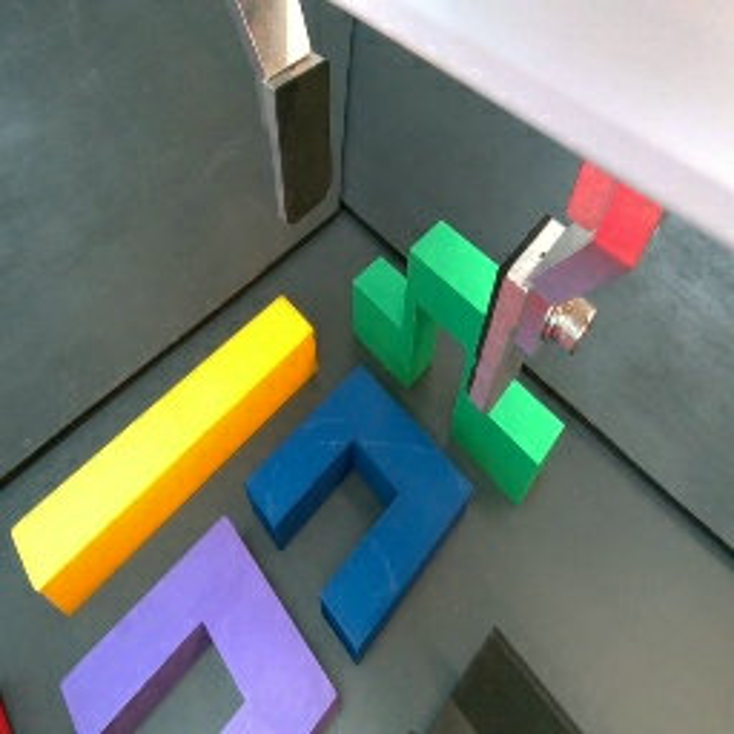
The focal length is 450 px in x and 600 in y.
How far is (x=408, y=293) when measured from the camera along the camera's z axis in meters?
0.287

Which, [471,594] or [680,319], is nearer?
[471,594]

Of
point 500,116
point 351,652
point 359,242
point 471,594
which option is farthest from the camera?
point 359,242

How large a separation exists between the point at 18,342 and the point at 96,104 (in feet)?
0.444

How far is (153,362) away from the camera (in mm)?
354

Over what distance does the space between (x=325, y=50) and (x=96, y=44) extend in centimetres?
19.1

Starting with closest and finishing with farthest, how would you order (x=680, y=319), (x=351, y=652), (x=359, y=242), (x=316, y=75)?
1. (x=316, y=75)
2. (x=351, y=652)
3. (x=680, y=319)
4. (x=359, y=242)

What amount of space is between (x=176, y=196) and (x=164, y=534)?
7.53 inches

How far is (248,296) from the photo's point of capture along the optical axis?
386 mm

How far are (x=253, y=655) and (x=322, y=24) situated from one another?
15.49 inches

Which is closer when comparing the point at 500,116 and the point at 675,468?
the point at 675,468

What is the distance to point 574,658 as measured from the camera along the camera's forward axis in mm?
258

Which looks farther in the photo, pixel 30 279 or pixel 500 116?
pixel 500 116

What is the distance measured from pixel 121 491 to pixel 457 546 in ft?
0.678

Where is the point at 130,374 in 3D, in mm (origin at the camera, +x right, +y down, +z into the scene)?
(-173, 2, 339)

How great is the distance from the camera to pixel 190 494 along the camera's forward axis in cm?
30.1

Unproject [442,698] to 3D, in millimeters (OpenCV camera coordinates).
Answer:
(47, 137, 249)

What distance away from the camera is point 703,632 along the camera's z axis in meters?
0.265

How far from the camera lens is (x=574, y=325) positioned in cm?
11.5

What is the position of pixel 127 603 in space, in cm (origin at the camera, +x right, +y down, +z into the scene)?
(-14.0, 10.6, 27.0)

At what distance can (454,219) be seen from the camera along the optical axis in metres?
0.381

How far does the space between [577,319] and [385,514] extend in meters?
0.172

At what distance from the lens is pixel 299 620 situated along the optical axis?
0.875 feet
